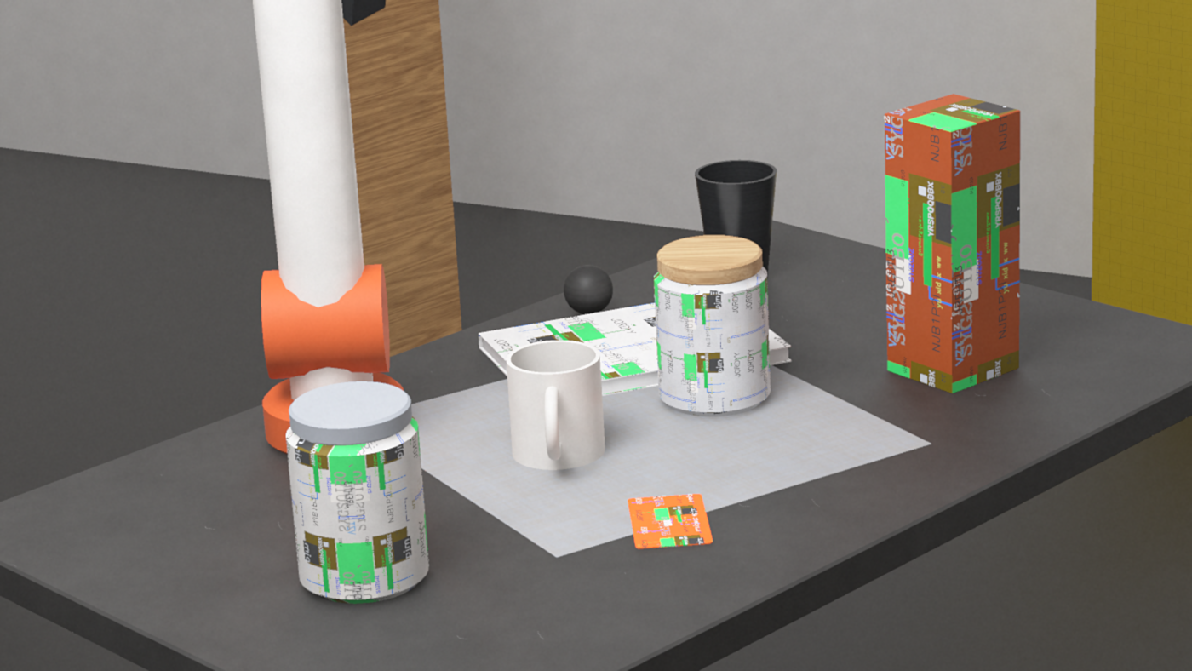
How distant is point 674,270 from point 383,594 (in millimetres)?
395

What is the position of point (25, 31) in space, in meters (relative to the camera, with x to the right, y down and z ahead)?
(-1.136, -0.606, 5.498)

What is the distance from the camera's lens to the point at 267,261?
191.37 inches

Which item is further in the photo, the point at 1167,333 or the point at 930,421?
the point at 1167,333

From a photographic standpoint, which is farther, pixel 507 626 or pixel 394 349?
pixel 394 349

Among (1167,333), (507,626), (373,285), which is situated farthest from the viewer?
(1167,333)

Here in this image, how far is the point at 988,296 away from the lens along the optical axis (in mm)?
2167

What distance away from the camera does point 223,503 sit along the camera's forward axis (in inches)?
80.17

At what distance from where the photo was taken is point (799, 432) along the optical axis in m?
2.110

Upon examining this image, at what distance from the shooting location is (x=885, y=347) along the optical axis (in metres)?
2.271

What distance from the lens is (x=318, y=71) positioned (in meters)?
2.013

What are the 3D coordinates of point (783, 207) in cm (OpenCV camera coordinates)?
(32.7, -22.3, 481.0)

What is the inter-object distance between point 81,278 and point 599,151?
37.13 inches

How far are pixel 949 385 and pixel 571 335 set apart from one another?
0.325 m

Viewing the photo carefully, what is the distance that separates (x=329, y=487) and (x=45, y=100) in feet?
12.655

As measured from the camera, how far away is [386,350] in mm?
2106

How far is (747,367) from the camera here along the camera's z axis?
2135 millimetres

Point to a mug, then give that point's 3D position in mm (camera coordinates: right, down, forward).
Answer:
(555, 404), at (-30, 51, 2018)
